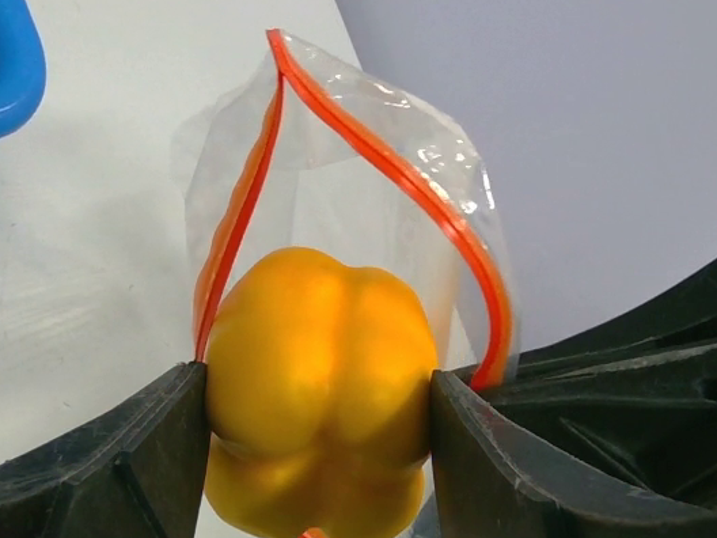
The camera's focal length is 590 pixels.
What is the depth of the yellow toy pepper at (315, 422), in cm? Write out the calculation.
Actual span ~ 6.8 cm
Endpoints: (304, 530), (333, 259)
Span in pixels = sqrt((333 - 304)**2 + (530 - 259)**2) = 273 px
Distance from the camera = focal length * actual span / span in pixels = 590 * 6.8 / 273 = 14.7 cm
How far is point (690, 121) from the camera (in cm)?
65.5
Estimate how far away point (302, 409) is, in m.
0.131
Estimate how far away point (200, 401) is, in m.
0.132
